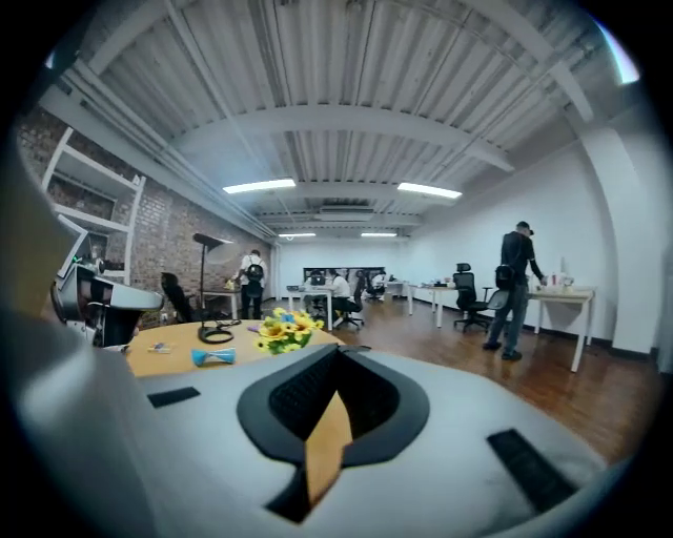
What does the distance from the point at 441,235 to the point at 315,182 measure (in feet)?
11.852

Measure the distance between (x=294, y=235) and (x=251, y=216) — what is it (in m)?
1.736

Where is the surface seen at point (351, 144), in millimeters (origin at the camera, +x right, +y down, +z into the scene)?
(229, -1893, 2067)

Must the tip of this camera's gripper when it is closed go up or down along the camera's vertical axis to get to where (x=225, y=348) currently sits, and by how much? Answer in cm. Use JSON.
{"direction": "down", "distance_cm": 24.3}

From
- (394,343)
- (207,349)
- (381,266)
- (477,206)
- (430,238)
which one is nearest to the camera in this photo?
(207,349)

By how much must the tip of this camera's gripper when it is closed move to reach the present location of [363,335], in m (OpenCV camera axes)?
(0.453, 1.077, 2.437)

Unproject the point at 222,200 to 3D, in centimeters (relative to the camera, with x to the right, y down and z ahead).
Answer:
(-235.3, -141.1, 273.0)

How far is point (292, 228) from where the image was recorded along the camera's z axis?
18.266 ft

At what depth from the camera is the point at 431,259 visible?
451.0 cm

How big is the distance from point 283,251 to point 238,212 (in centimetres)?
246.9

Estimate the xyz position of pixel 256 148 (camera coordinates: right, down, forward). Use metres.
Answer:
(-1.266, -1.886, 2.000)

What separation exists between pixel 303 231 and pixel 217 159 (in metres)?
3.707

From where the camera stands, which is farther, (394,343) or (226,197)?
(226,197)

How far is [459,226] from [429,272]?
70.19 inches

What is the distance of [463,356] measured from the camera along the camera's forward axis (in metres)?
1.449

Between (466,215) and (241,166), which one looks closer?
(241,166)

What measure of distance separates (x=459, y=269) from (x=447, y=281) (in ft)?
1.076

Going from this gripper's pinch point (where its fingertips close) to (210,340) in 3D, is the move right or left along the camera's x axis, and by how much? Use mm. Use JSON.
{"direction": "left", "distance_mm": 495}

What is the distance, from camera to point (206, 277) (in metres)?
2.759

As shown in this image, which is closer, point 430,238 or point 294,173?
point 294,173

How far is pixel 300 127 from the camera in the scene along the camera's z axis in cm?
143.0

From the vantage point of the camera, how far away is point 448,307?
382.8 centimetres

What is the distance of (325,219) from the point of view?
448.6cm

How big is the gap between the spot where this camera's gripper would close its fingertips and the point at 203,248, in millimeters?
801

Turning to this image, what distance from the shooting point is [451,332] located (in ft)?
7.344

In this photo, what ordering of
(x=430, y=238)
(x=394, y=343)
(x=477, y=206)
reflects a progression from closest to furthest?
(x=394, y=343), (x=477, y=206), (x=430, y=238)

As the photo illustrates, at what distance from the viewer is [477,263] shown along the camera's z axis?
2.766 metres
